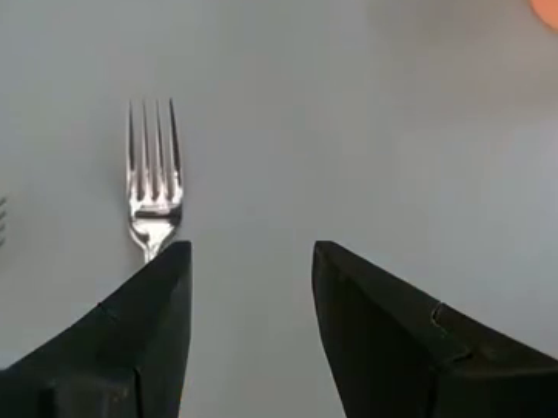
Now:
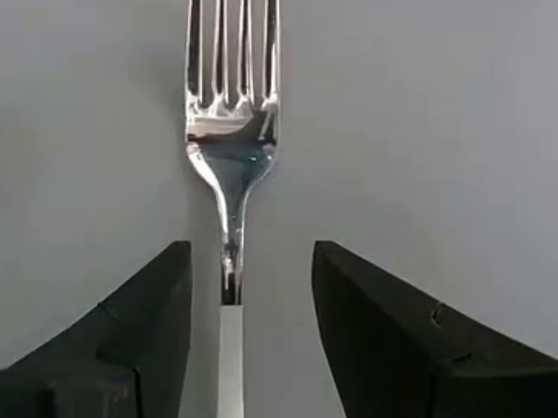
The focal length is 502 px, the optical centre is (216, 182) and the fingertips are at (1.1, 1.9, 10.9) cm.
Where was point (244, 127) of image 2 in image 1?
[165, 208]
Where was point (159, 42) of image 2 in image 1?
[106, 166]
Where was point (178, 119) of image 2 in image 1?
[124, 206]
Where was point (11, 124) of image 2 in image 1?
[26, 213]
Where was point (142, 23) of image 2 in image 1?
[99, 154]
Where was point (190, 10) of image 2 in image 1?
[125, 146]
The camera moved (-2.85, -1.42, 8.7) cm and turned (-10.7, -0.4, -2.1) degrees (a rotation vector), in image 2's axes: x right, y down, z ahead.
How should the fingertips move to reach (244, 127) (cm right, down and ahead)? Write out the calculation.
Match in image 1: (165, 208)
Lens distortion: small
With the camera's turn undone = (165, 208) rotated by (10.7, 0.4, 2.1) degrees = (169, 112)
Parallax in x = 169 - 244 = -75 px
Pixels from centre = 169 - 216 = -47 px
Depth = (focal length * move right - pixels from centre * move ahead) / parallax = (502 * (-2.85) - (-47) * 8.7) / (-75) = (-1430.7 - (-408.9)) / (-75) = -1021.8 / (-75) = 13.6 cm
Right of the camera = (x - centre x) * depth / focal length = (244 - 216) * 13.6 / 502 = 0.8 cm
Down from the camera = (y - centre y) * depth / focal length = (127 - 182) * 13.6 / 502 = -1.5 cm
From the fingertips = (right, down, depth) - fingertips = (0.8, -1.5, 13.6) - (1.1, 1.9, 10.9) = (-0.3, -3.4, 2.7) cm
If I closed now, would that point be between the fingertips? no
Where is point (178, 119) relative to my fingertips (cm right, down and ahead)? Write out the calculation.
Match in image 1: (124, 206)
Lens distortion: small
With the camera's turn undone = (124, 206) rotated by (10.7, 0.4, 2.1) degrees = (128, 108)
Parallax in x = 128 - 178 = -50 px
Pixels from centre = 128 - 216 = -88 px
Depth = (focal length * move right - pixels from centre * move ahead) / parallax = (502 * (-2.85) - (-88) * 8.7) / (-50) = (-1430.7 - (-765.6)) / (-50) = -665.1 / (-50) = 13.3 cm
Right of the camera = (x - centre x) * depth / focal length = (178 - 216) * 13.3 / 502 = -1.0 cm
Down from the camera = (y - centre y) * depth / focal length = (119 - 182) * 13.3 / 502 = -1.7 cm
From the fingertips = (right, down, depth) - fingertips = (-1.0, -1.7, 13.3) - (1.1, 1.9, 10.9) = (-2.1, -3.6, 2.4) cm
If I closed now, would that point be between the fingertips? no
